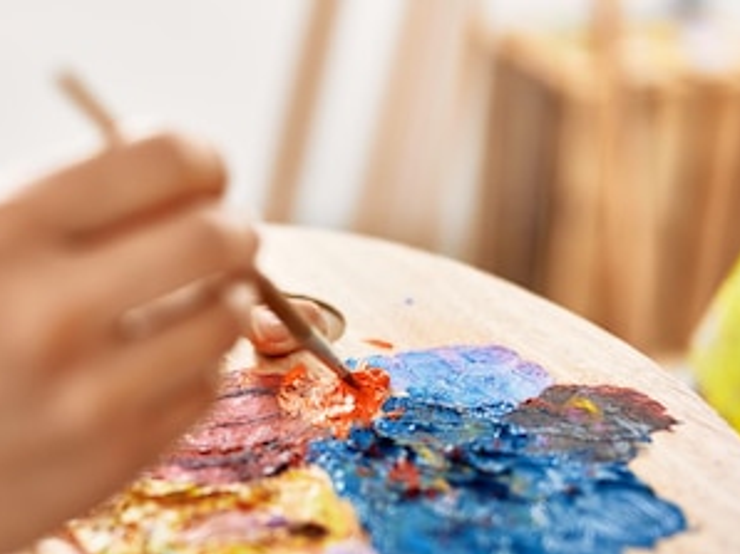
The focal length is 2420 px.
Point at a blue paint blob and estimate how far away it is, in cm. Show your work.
Location: (502, 470)
Edges: (314, 445), (681, 510)
Size in pixels = sqrt((681 - 314)^2 + (510 - 445)^2) = 373 px
Actual size: about 10.9 cm
Distance = focal length * actual size / size in pixels = 2420 * 10.9 / 373 = 70.7 cm
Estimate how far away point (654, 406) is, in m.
0.748
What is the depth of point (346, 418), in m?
0.740
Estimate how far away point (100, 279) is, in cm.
56.5
